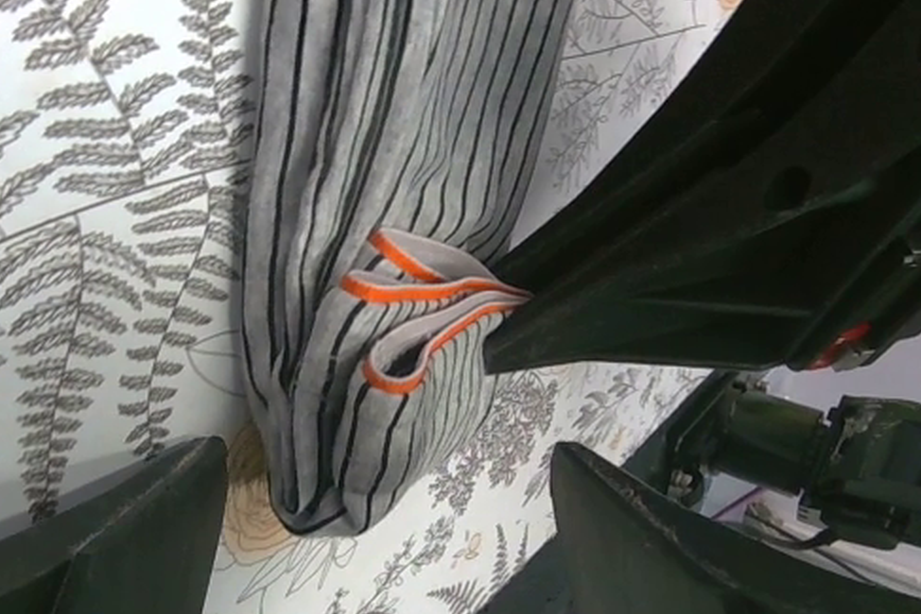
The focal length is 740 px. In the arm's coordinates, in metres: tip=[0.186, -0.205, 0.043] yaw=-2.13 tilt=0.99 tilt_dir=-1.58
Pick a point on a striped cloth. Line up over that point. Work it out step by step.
Striped cloth: pixel (417, 17)
Where the gripper would land: (384, 455)
Error right in the image ≈ 0.025 m
Error up in the image ≈ 0.081 m
Image right, in the arm's axes = (cos(yaw), sin(yaw)) = (cos(-2.13), sin(-2.13)) = (-0.531, -0.848)
Image up, in the arm's axes = (-sin(yaw), cos(yaw)) = (0.848, -0.531)
Move = error right * image right + error up * image up = 0.025 * (-0.531, -0.848) + 0.081 * (0.848, -0.531) = (0.055, -0.064) m
New position = tip + move = (0.186, -0.205) + (0.055, -0.064) = (0.241, -0.269) m
Distance to move = sqrt(0.055^2 + (-0.064)^2) = 0.084 m
Already lined up (within 0.02 m)? 0.084 >= 0.02, so no
